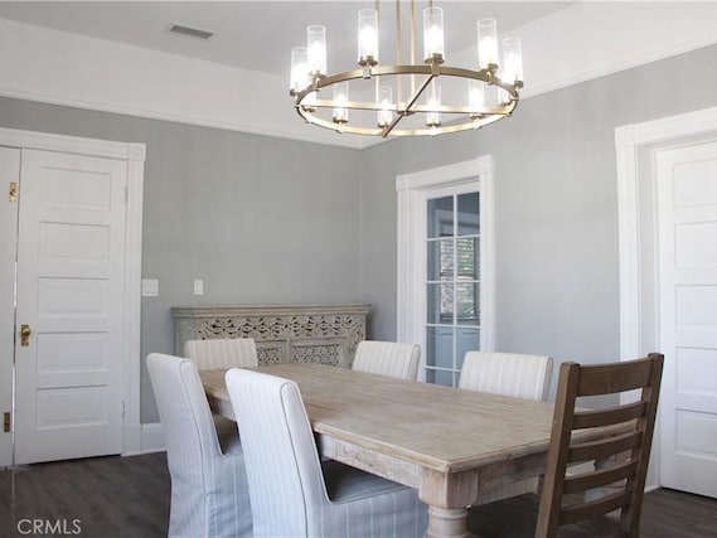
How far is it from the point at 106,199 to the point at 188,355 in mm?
1489

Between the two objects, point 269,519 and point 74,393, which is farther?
point 74,393

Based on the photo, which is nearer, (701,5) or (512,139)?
(701,5)

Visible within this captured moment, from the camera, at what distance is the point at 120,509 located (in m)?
3.27

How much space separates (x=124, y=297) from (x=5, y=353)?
798 millimetres

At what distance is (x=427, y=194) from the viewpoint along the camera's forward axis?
5180 mm

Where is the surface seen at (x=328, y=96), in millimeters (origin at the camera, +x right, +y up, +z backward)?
(-251, 1426, -5413)

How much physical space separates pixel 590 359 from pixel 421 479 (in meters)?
2.44

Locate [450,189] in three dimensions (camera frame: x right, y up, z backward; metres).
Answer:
(0.69, 0.60, -4.98)

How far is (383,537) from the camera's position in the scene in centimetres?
216

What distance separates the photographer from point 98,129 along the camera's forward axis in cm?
443

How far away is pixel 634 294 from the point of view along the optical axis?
11.9ft

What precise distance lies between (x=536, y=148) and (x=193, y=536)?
3023mm

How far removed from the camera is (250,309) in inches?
186

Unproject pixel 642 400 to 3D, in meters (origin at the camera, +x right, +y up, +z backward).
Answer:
(0.84, -0.39, -1.97)

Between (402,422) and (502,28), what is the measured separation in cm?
312

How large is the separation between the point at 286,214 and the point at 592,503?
3.78 metres

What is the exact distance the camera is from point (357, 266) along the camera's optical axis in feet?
18.6

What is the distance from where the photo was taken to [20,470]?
13.2 ft

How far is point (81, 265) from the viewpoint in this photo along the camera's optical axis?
4.33 m

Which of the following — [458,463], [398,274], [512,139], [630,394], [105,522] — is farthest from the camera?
[398,274]

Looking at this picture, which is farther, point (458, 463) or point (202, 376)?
point (202, 376)

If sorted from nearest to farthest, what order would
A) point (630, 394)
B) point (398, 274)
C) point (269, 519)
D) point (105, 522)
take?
1. point (269, 519)
2. point (105, 522)
3. point (630, 394)
4. point (398, 274)
